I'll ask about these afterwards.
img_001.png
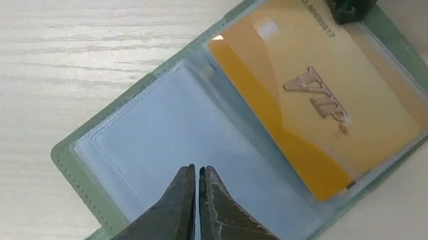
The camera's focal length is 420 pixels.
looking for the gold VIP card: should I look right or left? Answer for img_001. right
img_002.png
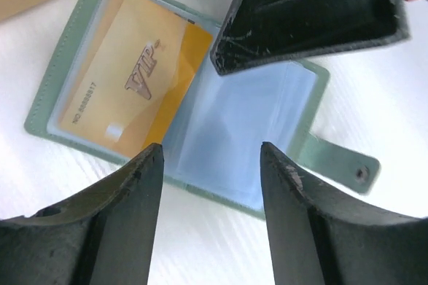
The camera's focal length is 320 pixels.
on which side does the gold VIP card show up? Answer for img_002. left
